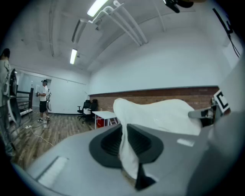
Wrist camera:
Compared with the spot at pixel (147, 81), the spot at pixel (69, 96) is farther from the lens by 1.6 m.
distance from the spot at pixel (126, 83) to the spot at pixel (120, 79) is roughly 0.3 m
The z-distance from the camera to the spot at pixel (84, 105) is 3.1 m.
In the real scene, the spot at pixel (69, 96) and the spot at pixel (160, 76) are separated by 4.3 m, point to point.
